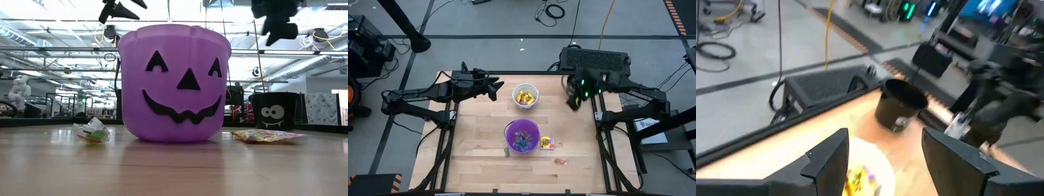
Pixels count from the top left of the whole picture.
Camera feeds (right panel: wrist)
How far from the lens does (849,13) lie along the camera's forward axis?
13.596 ft

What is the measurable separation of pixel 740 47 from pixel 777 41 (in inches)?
17.23

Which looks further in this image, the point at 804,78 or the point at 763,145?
the point at 804,78

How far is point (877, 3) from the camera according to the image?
461.1 cm

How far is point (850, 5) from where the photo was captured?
15.001ft

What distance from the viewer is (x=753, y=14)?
2.589m

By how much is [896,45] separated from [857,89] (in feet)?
10.526

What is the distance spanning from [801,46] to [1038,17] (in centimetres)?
251.2

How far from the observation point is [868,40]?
342.5cm

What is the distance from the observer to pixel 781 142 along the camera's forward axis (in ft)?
1.475

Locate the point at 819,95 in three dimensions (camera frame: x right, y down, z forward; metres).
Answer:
(-0.264, -0.011, 1.038)

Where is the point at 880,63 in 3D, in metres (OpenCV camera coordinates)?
(0.149, -0.490, 2.901)

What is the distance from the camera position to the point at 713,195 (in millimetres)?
34

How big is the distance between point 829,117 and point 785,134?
133 millimetres

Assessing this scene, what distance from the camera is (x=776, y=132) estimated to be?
46.1 centimetres

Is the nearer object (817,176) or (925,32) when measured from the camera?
(817,176)

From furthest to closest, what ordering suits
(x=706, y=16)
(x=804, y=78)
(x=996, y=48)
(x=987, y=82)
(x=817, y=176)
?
(x=706, y=16) → (x=804, y=78) → (x=987, y=82) → (x=996, y=48) → (x=817, y=176)

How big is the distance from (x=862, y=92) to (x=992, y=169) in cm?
64.0

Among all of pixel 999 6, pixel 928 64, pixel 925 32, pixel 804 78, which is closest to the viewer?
pixel 804 78

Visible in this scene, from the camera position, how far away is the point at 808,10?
3469mm

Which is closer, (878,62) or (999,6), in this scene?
(999,6)

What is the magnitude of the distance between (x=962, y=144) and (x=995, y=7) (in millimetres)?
1570

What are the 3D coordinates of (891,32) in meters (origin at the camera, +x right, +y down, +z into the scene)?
(0.428, -1.349, 4.164)
